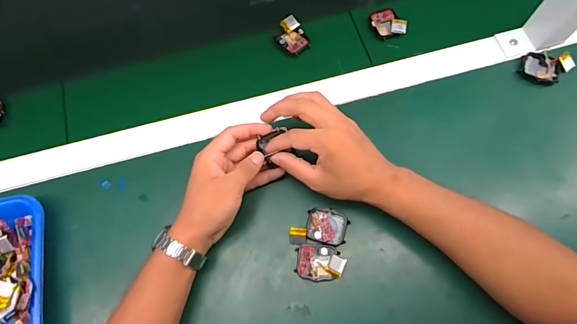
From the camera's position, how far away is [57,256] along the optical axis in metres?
0.416

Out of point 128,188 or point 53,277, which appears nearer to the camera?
point 53,277

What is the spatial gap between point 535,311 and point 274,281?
0.249 meters

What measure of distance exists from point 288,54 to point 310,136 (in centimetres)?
18.3

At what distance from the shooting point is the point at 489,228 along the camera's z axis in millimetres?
358

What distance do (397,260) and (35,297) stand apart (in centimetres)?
38.5

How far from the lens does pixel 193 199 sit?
1.247 feet

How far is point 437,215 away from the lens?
365 mm

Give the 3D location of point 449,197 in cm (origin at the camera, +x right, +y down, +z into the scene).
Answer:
(15.9, 3.5, 37.5)

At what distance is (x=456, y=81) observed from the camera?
1.609 feet

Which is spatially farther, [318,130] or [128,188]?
[128,188]

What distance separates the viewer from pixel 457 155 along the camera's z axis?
47.5 cm

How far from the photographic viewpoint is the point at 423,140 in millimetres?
486

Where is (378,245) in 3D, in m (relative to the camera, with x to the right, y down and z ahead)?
(0.101, 0.093, 0.423)

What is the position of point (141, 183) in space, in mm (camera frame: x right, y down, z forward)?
(-179, 26, 463)

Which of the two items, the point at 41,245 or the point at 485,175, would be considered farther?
the point at 485,175

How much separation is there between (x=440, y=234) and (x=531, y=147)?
19.1 centimetres

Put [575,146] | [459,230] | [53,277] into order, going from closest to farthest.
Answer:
[459,230]
[53,277]
[575,146]

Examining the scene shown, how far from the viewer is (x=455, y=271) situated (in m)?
0.404

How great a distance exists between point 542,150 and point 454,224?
0.189 metres

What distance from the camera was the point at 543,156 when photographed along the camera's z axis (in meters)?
0.452

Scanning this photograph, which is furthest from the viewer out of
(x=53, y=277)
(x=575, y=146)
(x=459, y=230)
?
(x=575, y=146)

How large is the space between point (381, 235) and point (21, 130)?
1.572 feet
